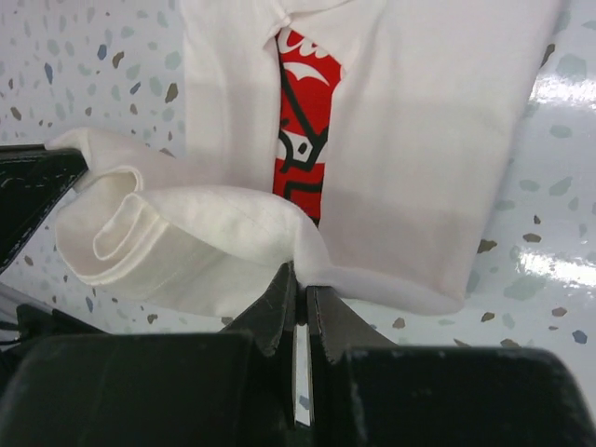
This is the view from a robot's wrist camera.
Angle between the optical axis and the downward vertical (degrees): 29
